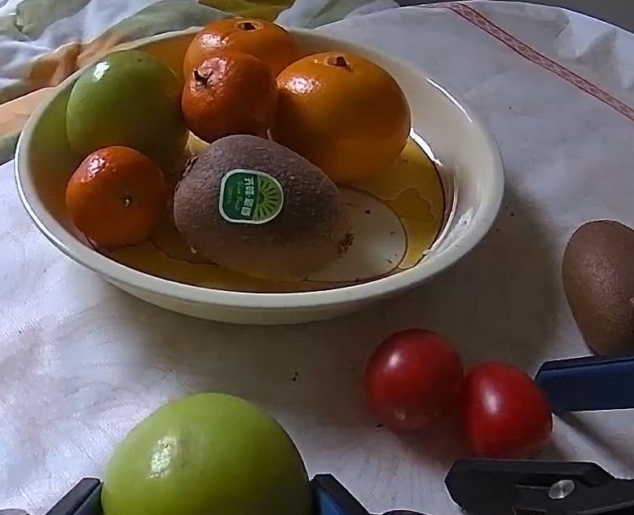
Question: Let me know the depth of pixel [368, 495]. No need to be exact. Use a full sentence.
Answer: The range from the camera to pixel [368, 495] is 0.17m.

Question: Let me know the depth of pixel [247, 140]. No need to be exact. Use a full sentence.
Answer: The range from the camera to pixel [247, 140] is 0.21m.

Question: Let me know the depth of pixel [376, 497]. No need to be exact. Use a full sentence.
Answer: The range from the camera to pixel [376, 497] is 0.17m.

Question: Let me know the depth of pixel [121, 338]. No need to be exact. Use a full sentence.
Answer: The range from the camera to pixel [121, 338] is 0.21m.

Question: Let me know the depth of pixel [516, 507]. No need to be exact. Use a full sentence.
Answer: The range from the camera to pixel [516, 507] is 0.15m.

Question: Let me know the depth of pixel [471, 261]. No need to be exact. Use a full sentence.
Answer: The range from the camera to pixel [471, 261] is 0.25m.

